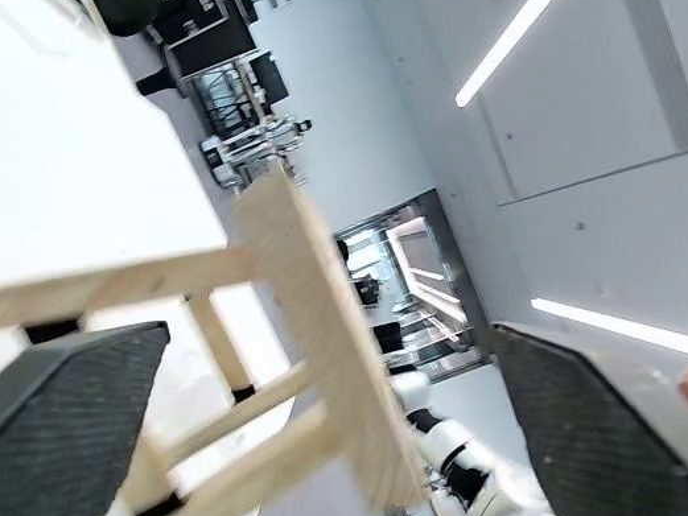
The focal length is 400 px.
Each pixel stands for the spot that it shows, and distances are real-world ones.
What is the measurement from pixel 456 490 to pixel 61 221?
0.486m

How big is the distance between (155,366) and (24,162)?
1.288 feet

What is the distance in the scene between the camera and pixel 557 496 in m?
0.071

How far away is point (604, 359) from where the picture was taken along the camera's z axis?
6.4 cm

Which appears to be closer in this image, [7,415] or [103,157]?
[7,415]

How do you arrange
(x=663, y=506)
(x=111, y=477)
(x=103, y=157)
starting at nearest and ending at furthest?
1. (x=663, y=506)
2. (x=111, y=477)
3. (x=103, y=157)

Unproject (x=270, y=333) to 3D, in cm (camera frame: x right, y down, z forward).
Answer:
(-17.0, 17.3, 89.8)

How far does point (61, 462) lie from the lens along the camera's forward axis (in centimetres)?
5.6

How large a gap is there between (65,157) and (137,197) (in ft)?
0.433

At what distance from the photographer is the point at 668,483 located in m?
0.046

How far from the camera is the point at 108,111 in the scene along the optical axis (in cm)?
61.8

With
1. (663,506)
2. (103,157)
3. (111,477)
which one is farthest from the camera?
(103,157)

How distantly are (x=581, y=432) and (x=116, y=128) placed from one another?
71.2cm

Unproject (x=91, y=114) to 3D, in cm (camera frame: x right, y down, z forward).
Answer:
(-34.4, -19.4, 55.8)

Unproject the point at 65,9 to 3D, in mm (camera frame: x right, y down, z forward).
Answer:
(-424, -374, 635)

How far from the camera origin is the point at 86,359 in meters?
0.064

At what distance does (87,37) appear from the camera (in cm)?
67.3

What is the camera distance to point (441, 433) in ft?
1.488

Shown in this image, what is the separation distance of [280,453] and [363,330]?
53 mm

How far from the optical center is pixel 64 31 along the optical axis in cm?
59.9

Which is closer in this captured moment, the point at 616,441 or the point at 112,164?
the point at 616,441

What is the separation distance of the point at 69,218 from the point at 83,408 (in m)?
0.412
